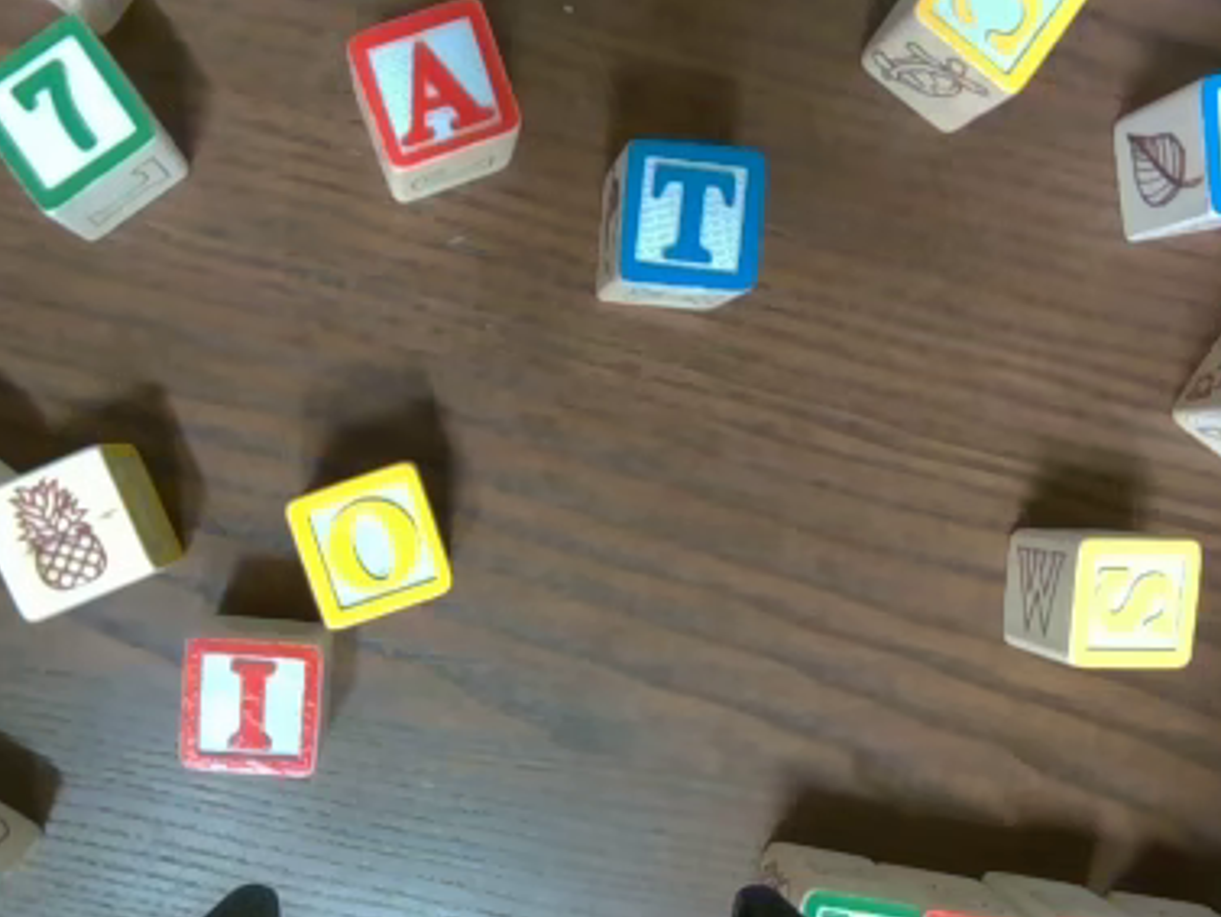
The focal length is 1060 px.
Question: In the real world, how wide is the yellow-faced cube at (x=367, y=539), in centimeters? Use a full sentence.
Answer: The yellow-faced cube at (x=367, y=539) has a width of 2.9cm.

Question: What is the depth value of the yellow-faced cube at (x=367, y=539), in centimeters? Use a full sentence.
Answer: Seen from the camera, the yellow-faced cube at (x=367, y=539) lies at a depth of 22.8cm.

